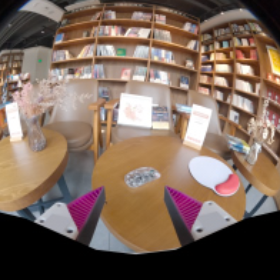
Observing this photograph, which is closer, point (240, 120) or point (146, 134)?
point (146, 134)

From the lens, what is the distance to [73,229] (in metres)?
0.061

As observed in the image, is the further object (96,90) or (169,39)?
(169,39)

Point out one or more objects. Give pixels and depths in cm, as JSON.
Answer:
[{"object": "white sign", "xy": [197, 125], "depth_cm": 59.3}, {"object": "mouse", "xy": [143, 176], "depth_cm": 38.9}, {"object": "round wooden table", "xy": [133, 210], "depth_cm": 27.4}, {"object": "wooden chair", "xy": [96, 126], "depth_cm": 89.7}]

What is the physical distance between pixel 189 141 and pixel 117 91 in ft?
6.169

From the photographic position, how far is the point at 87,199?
0.115 m

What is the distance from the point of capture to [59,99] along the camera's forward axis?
0.377 m

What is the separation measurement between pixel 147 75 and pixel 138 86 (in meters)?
0.874

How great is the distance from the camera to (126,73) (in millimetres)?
1983

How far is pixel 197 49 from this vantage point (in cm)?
161.0

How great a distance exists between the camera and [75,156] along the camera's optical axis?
4.351 feet

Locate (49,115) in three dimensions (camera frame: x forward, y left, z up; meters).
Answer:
(1.663, 1.519, 0.426)

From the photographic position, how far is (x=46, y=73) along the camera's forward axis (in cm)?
359.8

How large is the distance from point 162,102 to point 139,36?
4.354 feet

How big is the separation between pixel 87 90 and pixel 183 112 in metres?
0.886

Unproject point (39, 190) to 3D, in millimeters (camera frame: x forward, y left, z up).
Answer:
(257, 302, -153)

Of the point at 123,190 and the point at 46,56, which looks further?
the point at 46,56

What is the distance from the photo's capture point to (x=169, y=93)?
3.840ft
